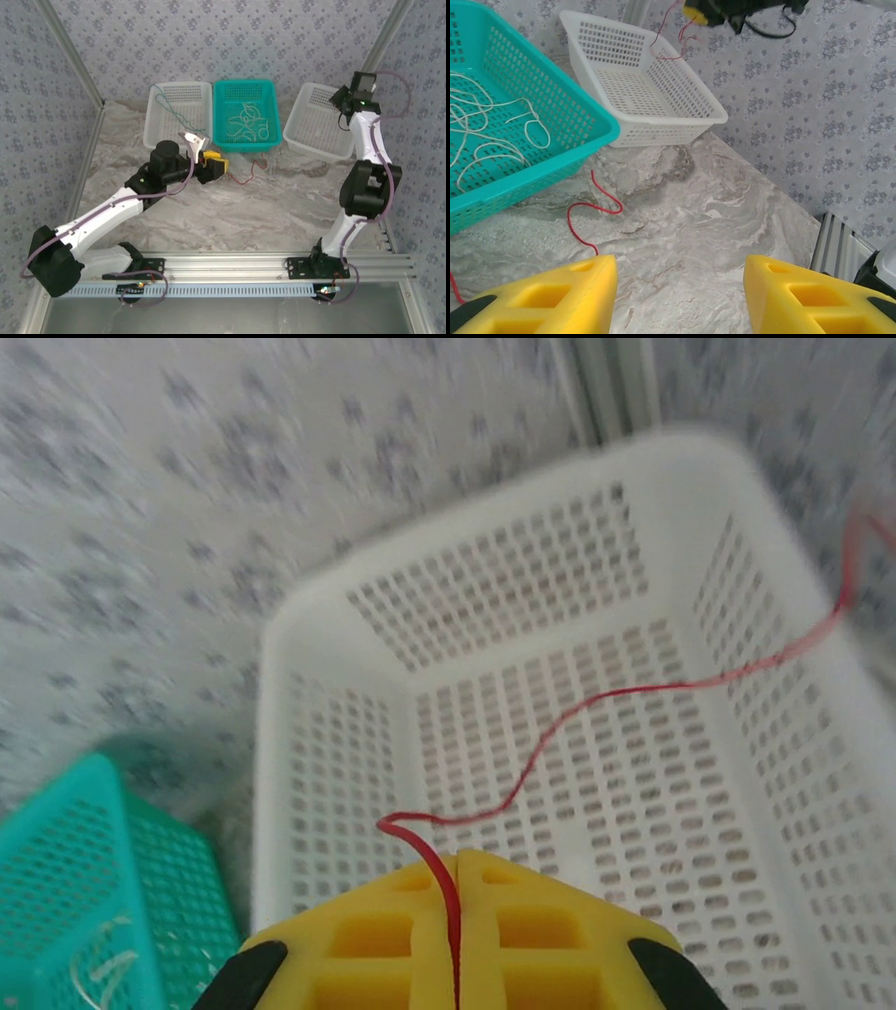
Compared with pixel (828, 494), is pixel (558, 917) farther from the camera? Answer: no
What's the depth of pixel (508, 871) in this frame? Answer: That's 8.2 centimetres.
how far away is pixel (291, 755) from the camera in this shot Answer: 29.2 centimetres or so.
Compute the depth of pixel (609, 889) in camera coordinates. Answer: I'd say 28.6 centimetres.
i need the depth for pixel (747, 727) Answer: 27.0 centimetres from the camera.
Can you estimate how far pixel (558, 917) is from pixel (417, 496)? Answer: Best guess: 32.7 centimetres.
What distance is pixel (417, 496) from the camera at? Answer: 36.0 centimetres, roughly.
